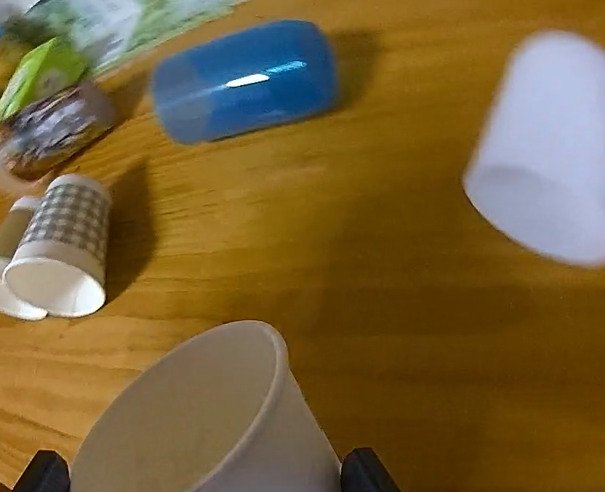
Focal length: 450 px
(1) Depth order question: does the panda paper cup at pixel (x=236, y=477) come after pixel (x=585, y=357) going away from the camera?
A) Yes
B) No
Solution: B) No
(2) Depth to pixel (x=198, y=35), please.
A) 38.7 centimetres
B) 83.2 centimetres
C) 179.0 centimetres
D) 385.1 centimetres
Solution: A) 38.7 centimetres
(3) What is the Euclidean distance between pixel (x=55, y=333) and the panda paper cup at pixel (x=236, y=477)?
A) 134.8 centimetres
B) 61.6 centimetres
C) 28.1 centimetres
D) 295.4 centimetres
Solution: C) 28.1 centimetres
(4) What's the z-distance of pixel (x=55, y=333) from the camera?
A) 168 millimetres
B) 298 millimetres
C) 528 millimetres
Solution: B) 298 millimetres
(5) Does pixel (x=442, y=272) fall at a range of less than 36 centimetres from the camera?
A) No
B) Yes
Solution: B) Yes
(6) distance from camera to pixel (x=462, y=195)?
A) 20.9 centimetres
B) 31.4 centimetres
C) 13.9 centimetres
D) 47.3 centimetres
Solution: A) 20.9 centimetres
